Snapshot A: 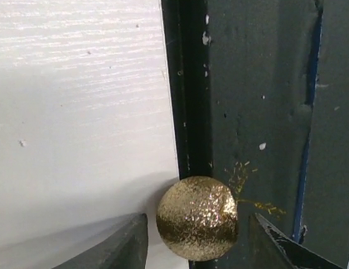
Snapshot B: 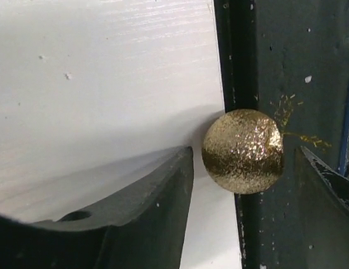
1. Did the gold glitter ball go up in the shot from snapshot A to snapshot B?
Yes.
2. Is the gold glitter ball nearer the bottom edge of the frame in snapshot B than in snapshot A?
No.
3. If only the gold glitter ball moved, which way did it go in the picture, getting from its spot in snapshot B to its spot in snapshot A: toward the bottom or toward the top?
Toward the bottom.
